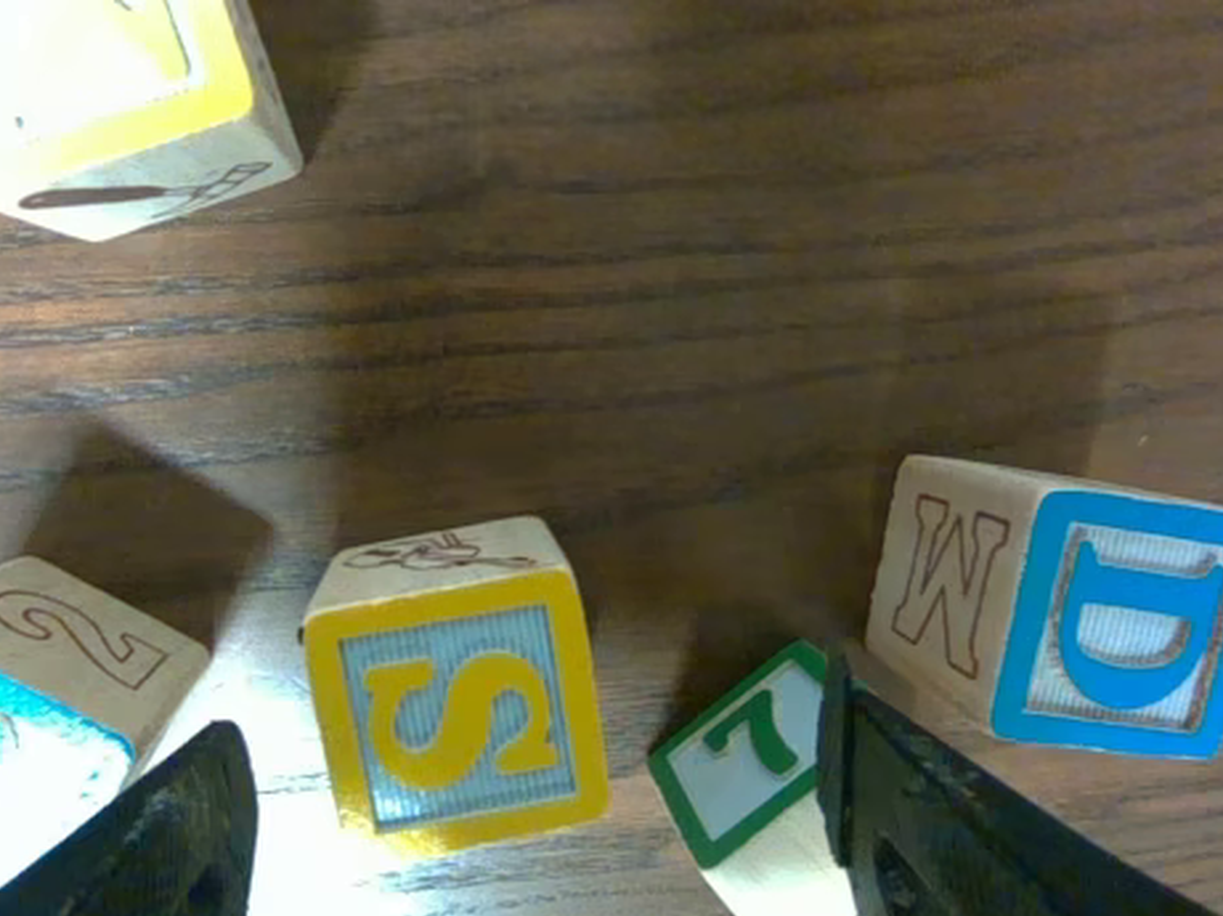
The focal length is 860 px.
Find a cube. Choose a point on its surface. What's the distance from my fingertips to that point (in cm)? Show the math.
Where the fingertips would meet: pixel (518, 790), depth ≈ 9.5 cm
Cube: pixel (1067, 598), depth ≈ 9.7 cm
Ahead = object depth − fingertip depth = 9.7 − 9.5 = 0.2 cm
Right of the fingertips ≈ 6.2 cm
Down from the fingertips ≈ -2.1 cm
Distance = √(ahead² + right² + down²) = √(0.2² + 6.2² + (-2.1)²) = 6.5 cm
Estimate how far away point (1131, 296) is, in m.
0.125
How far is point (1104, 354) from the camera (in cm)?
12.6
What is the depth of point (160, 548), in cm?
11.7
